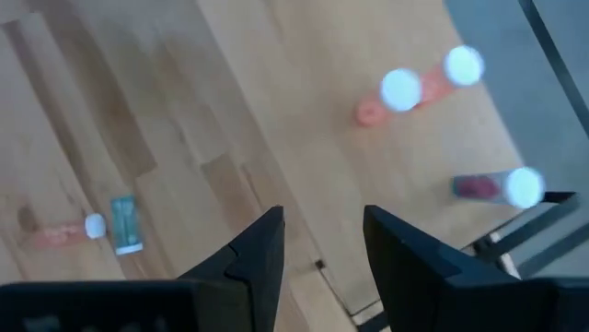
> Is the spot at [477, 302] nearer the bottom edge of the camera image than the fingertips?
yes
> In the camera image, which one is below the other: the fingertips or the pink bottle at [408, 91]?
the fingertips
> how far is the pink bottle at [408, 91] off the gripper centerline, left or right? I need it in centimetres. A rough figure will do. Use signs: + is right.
5
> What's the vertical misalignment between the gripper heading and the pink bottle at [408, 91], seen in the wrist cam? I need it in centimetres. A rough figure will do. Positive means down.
-3
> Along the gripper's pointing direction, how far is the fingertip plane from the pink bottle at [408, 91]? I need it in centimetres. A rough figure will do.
9
